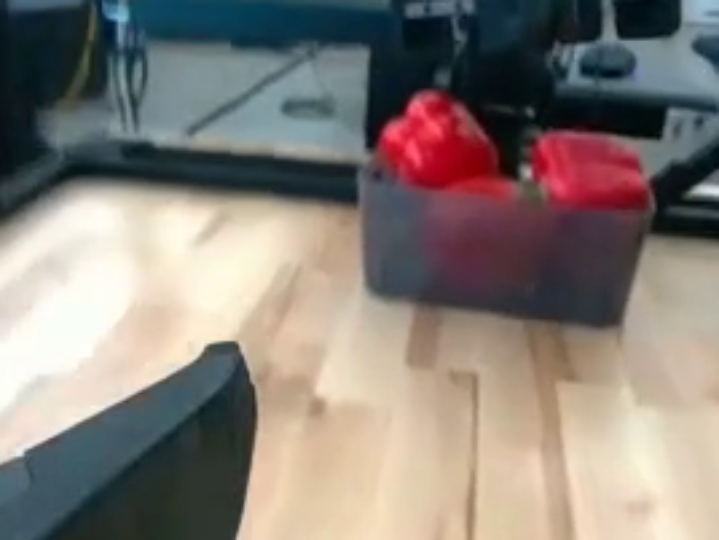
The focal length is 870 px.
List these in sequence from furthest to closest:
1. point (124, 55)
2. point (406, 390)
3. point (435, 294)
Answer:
point (124, 55) > point (435, 294) > point (406, 390)

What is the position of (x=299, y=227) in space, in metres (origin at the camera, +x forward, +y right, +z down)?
(0.709, -0.046, -0.035)

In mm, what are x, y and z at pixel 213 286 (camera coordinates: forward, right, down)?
(595, -96, 10)

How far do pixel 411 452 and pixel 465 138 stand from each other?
0.257 meters

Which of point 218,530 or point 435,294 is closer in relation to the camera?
point 218,530

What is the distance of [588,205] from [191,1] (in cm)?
71.6

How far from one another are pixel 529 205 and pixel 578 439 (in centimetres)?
16.4

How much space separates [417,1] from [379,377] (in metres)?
0.240

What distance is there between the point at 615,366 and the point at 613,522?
150 mm

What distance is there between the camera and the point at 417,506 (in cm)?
38.8

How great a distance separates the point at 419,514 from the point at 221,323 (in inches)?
8.23

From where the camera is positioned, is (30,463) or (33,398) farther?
(33,398)

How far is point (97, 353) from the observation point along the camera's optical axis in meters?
0.506

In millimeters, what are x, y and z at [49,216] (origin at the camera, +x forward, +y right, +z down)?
(704, -239, -43)

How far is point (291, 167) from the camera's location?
0.814m

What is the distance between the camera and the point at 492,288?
1.872 ft

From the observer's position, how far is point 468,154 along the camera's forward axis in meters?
0.601

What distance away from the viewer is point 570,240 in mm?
545

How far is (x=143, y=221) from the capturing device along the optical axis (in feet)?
2.304

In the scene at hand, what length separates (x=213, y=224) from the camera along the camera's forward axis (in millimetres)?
705

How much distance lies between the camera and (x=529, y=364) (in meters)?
0.514

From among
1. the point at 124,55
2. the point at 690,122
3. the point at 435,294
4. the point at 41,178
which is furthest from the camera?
the point at 124,55

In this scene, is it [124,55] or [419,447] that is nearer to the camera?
[419,447]
